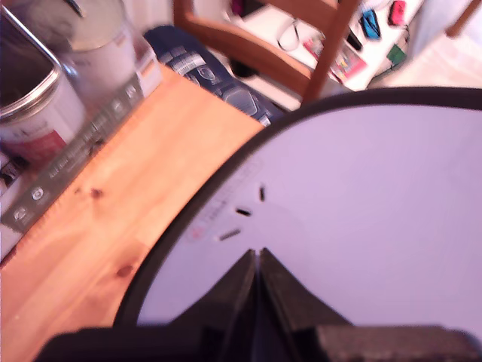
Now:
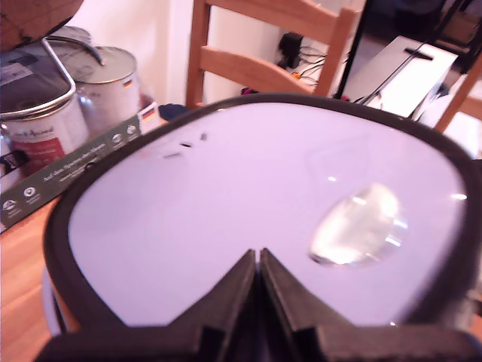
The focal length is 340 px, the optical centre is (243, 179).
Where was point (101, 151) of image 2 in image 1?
[104, 127]
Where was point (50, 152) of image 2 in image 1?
[49, 147]
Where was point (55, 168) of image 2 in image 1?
[59, 162]
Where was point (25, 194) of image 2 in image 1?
[35, 197]
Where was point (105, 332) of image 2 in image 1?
on the gripper
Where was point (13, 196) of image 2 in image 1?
[22, 203]
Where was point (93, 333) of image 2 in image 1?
on the gripper
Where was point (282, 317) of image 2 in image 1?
on the gripper
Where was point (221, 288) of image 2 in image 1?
on the gripper
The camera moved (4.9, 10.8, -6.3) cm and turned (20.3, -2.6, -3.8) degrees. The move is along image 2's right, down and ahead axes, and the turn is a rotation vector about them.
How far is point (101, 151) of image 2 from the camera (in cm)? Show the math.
In image 1: (104, 127)
Lens distortion: small
Without the rotation = (104, 127) rotated by (-20.3, 2.6, 3.8) degrees = (121, 240)
Parallax in y = 240 - 151 = 89 px
Pixels from centre = 240 - 179 = 61 px
Depth = (focal length * move down - pixels from centre * move ahead) / parallax = (340 * 10.8 - 61 * (-6.3)) / 89 = (3672 - (-384.3)) / 89 = 4056.3 / 89 = 45.6 cm
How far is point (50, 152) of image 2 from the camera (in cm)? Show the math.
In image 1: (49, 147)
Lens distortion: small
Without the rotation = (49, 147) rotated by (-20.3, 2.6, 3.8) degrees = (63, 256)
Parallax in y = 256 - 152 = 104 px
Pixels from centre = 256 - 179 = 77 px
Depth = (focal length * move down - pixels from centre * move ahead) / parallax = (340 * 10.8 - 77 * (-6.3)) / 104 = (3672 - (-485.1)) / 104 = 4157.1 / 104 = 40.0 cm
